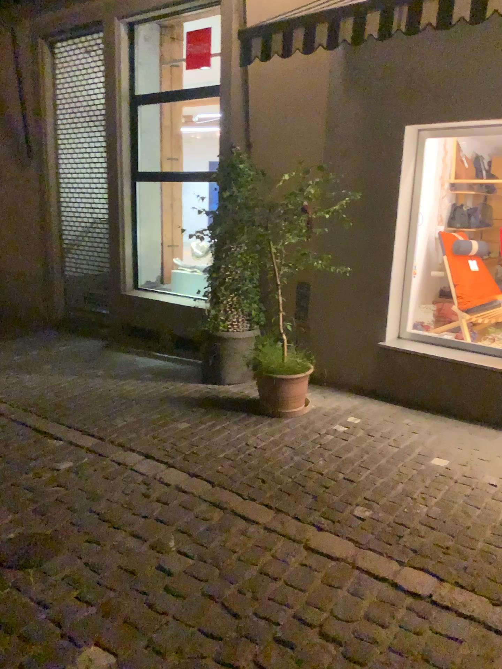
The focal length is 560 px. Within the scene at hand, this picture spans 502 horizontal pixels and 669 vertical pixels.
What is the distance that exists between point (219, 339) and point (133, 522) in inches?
82.5

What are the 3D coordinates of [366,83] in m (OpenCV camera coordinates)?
(0.95, -1.99, 4.53)

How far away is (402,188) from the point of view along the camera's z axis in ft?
14.6

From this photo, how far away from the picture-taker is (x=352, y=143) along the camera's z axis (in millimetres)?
4688

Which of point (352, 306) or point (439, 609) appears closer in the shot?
point (439, 609)

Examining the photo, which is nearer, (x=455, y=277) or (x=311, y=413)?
(x=311, y=413)

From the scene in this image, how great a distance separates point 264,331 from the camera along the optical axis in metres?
4.70

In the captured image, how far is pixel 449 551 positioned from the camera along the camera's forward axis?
2.69 m

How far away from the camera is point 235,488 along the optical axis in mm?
3307

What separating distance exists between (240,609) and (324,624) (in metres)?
0.35

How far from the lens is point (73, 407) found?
463cm

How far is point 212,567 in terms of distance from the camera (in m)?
2.60

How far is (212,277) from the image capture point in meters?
4.52

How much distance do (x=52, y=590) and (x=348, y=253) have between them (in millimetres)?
3473

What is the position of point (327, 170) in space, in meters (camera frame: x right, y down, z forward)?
(0.66, -1.35, 4.78)

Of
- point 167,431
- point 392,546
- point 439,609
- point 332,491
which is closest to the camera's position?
point 439,609

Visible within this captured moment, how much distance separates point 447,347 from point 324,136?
2.08 m

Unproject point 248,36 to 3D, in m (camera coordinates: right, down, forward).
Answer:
(-0.01, -1.94, 3.72)

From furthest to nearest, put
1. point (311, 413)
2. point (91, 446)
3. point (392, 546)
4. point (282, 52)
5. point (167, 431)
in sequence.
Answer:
point (311, 413) → point (167, 431) → point (91, 446) → point (282, 52) → point (392, 546)

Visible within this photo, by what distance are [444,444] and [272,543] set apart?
161 centimetres

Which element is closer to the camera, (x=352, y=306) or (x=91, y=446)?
(x=91, y=446)

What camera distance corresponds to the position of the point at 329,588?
246 cm

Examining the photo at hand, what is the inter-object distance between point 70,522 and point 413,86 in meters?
3.86
